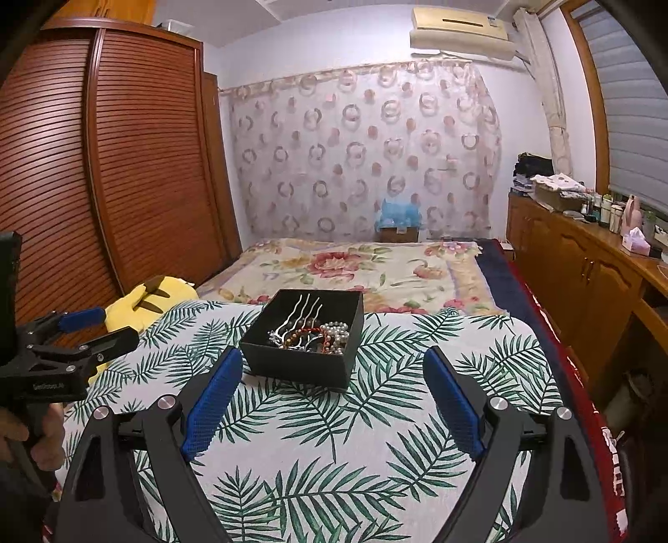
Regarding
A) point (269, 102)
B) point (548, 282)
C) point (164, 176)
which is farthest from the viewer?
point (269, 102)

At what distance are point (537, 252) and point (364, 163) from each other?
148.4 cm

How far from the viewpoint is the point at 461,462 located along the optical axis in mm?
170

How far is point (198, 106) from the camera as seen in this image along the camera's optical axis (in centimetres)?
101.6

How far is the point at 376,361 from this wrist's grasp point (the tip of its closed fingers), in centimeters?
19.6

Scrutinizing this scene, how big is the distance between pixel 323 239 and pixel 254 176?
872 mm

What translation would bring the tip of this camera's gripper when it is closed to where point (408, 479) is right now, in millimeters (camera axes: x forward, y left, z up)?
(39, -64, -135)

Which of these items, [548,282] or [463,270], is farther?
[548,282]

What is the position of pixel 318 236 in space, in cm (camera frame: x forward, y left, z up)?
(227.2, 12.4, 40.3)

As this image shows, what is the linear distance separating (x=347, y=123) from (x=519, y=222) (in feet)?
5.155

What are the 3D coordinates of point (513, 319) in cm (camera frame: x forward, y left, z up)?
(32.4, -28.0, -5.9)

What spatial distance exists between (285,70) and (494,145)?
1.854 metres

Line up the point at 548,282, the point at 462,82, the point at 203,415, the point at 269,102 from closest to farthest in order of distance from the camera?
the point at 203,415 → the point at 548,282 → the point at 462,82 → the point at 269,102

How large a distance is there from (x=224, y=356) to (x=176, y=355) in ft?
1.090

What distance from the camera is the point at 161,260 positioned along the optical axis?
95.3cm

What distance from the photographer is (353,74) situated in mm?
1565

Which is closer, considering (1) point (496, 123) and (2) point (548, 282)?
(2) point (548, 282)

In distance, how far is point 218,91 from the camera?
175.0 cm

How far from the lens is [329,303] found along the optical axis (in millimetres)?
368

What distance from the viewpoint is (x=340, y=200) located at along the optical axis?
209.1cm

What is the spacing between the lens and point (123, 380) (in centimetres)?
29.2

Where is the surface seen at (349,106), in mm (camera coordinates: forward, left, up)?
(1711, -132, 1398)

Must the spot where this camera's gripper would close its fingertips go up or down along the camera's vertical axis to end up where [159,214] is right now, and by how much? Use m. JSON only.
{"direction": "up", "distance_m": 0.334}

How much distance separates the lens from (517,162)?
1551mm

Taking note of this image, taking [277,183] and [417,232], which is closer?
[417,232]

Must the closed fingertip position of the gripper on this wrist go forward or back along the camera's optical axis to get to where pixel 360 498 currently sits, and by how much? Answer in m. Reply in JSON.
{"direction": "forward", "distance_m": 0.030}

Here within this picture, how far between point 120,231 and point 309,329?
90.2 cm
